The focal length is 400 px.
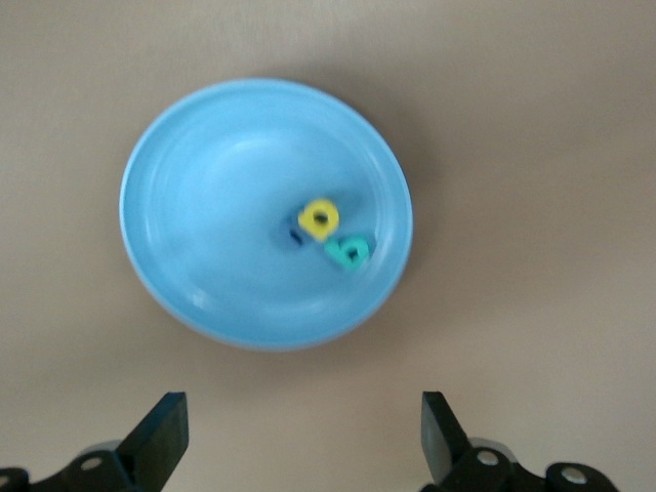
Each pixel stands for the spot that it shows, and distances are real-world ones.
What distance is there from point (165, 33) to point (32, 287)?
217mm

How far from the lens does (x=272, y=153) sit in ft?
0.87

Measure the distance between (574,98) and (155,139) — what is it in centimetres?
27.6

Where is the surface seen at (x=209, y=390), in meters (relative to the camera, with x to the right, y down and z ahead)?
(-0.110, 0.126, 0.358)

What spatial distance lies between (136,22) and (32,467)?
42.1 centimetres

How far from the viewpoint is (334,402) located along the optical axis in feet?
1.23

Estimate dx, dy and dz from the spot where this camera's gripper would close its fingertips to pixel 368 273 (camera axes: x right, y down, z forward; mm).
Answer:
(39, -45, 137)

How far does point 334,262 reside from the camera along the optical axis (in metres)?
0.30

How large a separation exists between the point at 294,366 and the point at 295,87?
234mm

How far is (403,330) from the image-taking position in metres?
0.34

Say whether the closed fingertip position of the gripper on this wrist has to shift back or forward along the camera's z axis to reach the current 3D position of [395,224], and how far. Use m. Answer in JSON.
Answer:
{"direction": "forward", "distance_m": 0.117}

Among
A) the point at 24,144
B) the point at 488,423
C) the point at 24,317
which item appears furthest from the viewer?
the point at 488,423

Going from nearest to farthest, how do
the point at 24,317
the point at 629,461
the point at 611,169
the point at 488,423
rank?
1. the point at 611,169
2. the point at 24,317
3. the point at 488,423
4. the point at 629,461

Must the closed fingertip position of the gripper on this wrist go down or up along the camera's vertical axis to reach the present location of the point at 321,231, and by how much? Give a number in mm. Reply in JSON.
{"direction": "up", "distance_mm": 76}

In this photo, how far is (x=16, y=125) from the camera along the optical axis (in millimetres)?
251

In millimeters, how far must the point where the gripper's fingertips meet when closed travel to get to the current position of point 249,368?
201

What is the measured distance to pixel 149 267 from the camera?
27.9 cm

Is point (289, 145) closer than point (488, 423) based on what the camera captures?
Yes

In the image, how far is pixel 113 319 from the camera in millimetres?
320

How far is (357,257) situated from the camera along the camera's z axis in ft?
0.97

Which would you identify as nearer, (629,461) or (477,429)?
(477,429)

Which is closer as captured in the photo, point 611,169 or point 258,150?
point 258,150

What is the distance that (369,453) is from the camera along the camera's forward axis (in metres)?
0.41

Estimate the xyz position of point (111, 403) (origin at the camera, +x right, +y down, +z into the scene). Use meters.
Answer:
(-0.200, 0.139, 0.359)

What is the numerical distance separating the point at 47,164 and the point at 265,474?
35.0 cm

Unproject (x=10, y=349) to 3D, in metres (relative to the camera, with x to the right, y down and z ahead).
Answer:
(-0.266, 0.082, 0.327)
